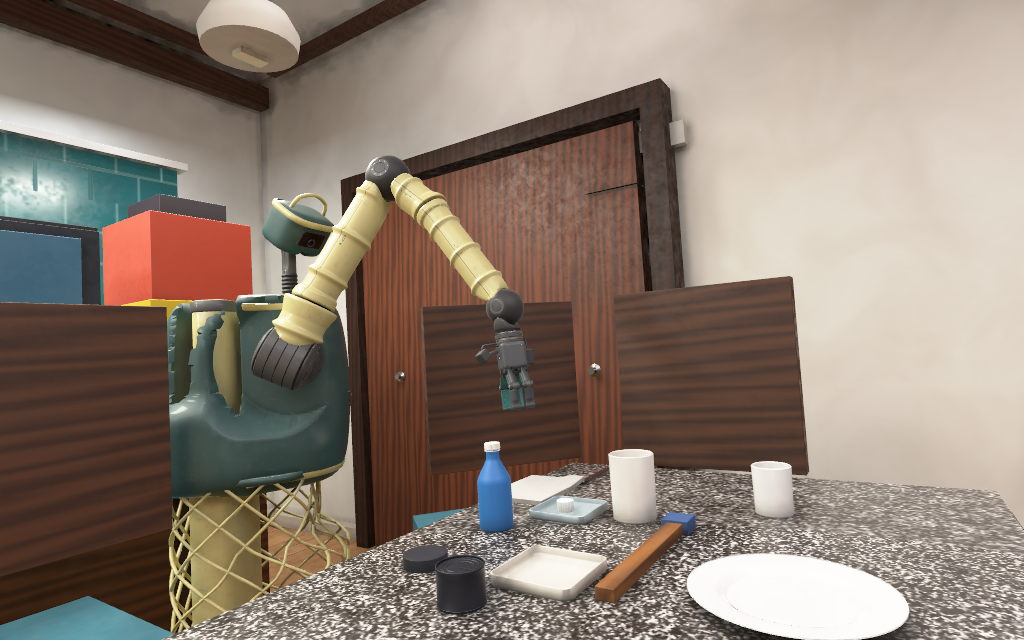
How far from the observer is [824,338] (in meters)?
2.16

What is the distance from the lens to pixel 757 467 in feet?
3.67

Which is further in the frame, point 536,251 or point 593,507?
point 536,251

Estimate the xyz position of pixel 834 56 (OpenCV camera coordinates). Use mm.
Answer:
(1222, -999, 2155)

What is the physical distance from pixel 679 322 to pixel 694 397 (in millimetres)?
211

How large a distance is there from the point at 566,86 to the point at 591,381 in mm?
1442

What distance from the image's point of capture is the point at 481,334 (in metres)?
1.74

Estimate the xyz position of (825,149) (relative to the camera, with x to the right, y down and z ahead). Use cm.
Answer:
(119.5, -65.0, 216.8)

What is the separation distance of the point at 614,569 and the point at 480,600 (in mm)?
206

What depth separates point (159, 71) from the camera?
137.79 inches

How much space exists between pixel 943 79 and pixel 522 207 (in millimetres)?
1684

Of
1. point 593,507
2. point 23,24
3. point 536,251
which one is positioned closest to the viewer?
point 593,507

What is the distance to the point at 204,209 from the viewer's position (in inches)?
83.01

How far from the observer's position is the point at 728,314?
1.52m

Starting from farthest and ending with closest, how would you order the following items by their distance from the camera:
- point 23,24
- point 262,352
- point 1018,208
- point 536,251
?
1. point 23,24
2. point 536,251
3. point 1018,208
4. point 262,352

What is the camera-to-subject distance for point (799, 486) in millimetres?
1318

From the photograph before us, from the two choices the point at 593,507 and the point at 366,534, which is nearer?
the point at 593,507

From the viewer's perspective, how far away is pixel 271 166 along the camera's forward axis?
13.487 feet

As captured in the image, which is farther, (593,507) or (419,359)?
(419,359)

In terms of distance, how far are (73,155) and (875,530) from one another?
11.460 ft

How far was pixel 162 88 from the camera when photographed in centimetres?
363.0

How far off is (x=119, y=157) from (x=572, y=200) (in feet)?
7.66

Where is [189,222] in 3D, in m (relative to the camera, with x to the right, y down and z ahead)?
(-1.134, -0.343, 1.999)
